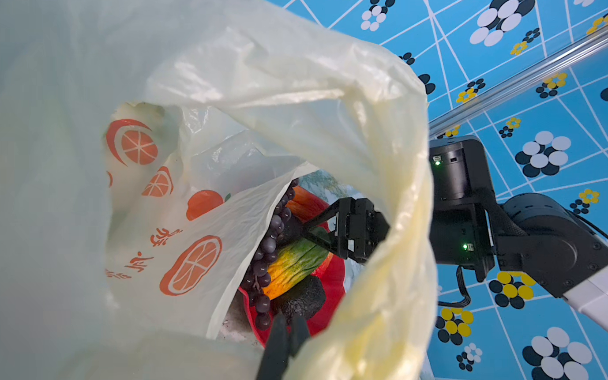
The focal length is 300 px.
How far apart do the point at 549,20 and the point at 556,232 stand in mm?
676

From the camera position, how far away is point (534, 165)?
77.3cm

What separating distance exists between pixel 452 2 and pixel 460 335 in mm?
728

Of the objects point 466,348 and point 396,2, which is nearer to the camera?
point 396,2

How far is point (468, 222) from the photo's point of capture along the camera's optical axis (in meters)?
0.310

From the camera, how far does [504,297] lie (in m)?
0.754

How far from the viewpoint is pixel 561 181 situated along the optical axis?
2.408ft

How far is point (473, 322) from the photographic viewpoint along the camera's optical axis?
78.2cm

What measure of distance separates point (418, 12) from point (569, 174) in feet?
1.654

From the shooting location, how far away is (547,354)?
0.691 meters

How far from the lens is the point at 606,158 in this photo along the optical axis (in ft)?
2.280

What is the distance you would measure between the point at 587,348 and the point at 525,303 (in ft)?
0.368

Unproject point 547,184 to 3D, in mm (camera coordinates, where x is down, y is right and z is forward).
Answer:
(-15, 582, 750)

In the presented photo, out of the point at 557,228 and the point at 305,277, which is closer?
the point at 557,228

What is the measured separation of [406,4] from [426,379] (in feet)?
2.511

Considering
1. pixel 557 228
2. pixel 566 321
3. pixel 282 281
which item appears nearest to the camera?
pixel 557 228

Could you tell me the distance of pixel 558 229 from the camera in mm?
271

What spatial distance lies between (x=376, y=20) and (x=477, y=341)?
2.416 ft

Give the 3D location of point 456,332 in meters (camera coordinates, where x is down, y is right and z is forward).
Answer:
(0.326, 0.375, 0.798)

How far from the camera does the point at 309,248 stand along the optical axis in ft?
1.420

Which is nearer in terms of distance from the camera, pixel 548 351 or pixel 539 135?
pixel 548 351

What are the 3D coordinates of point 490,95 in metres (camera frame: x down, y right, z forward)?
(-0.253, 0.523, 0.848)

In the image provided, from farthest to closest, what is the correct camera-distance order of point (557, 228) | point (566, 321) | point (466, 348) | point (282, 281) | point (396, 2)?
1. point (466, 348)
2. point (566, 321)
3. point (396, 2)
4. point (282, 281)
5. point (557, 228)
